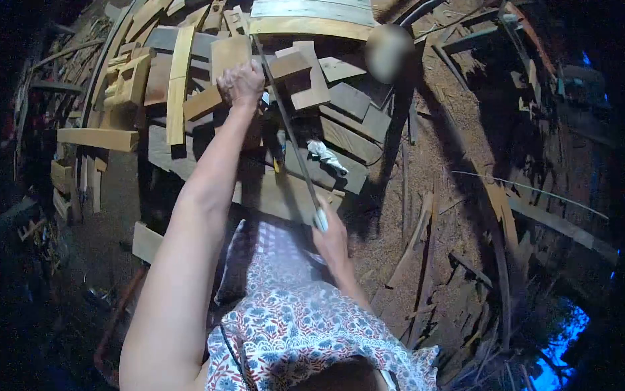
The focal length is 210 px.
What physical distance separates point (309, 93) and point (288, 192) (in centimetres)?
24.0

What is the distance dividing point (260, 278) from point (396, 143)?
1168 millimetres

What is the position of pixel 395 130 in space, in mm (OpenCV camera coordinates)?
(527, -413, 1194)

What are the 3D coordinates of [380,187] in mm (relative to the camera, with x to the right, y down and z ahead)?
(432, -50, 1253)

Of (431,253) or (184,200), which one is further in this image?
(431,253)

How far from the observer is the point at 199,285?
146 millimetres

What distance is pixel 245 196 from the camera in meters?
0.508

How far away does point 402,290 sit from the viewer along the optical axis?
1360 mm

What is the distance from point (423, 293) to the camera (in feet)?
4.307

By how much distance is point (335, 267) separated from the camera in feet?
1.214

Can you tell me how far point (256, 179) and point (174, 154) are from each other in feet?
0.762

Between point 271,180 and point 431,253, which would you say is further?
point 431,253

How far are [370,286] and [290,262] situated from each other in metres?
1.143

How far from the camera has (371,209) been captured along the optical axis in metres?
1.273

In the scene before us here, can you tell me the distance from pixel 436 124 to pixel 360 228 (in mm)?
941

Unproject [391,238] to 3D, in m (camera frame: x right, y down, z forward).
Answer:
(0.580, 0.315, 1.404)

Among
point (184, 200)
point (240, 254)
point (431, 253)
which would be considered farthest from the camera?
point (431, 253)

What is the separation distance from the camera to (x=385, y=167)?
1224 millimetres

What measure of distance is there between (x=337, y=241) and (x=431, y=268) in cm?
139.0

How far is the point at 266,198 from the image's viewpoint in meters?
0.507

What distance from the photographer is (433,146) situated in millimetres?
1275

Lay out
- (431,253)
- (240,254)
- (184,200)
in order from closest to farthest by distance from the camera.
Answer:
(184,200)
(240,254)
(431,253)
